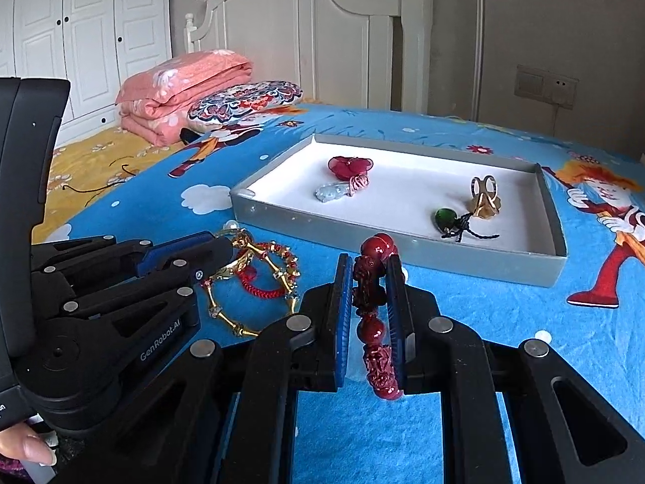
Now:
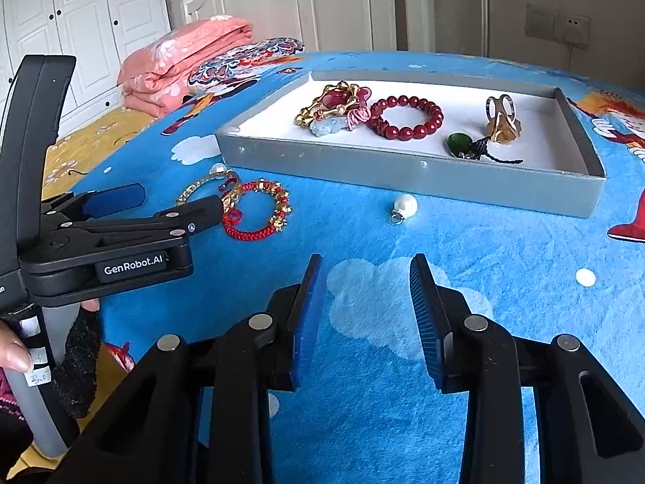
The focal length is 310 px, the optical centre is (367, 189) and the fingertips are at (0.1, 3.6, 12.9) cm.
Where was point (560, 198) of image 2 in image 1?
[527, 272]
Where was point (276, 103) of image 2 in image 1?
[283, 164]
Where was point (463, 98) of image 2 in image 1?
[452, 171]
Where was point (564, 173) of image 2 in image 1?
[531, 254]
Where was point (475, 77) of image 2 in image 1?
[464, 150]
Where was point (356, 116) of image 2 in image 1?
[358, 183]
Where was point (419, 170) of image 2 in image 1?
[410, 245]
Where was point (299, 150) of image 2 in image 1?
[307, 217]
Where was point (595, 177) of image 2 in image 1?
[558, 257]
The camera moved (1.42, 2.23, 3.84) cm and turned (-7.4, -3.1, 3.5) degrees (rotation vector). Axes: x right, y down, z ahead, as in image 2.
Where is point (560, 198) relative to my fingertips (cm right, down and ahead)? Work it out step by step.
Match in image 1: (527, 272)
Lens distortion: too large to triangulate
Depth by eye ≈ 16.3 cm
Right of the camera ≈ 11.8 cm
Down from the camera ≈ 0.6 cm
From the fingertips = (right, down, depth) - fingertips = (11.8, 0.6, 16.3) - (0.1, 3.6, 12.9) = (11.7, -3.0, 3.4) cm
Is that point where the fingertips would close? no
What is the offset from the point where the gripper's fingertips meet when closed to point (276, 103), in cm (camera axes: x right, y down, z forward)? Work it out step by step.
Match in image 1: (283, 164)
Lens distortion: too large to triangulate
Depth by eye ≈ 31.2 cm
Right of the camera ≈ -9.7 cm
Down from the camera ≈ -9.1 cm
From the fingertips = (right, down, depth) - fingertips = (-9.7, -9.1, 31.2) - (0.1, 3.6, 12.9) = (-9.8, -12.7, 18.3) cm
Is that point where the fingertips would close? no
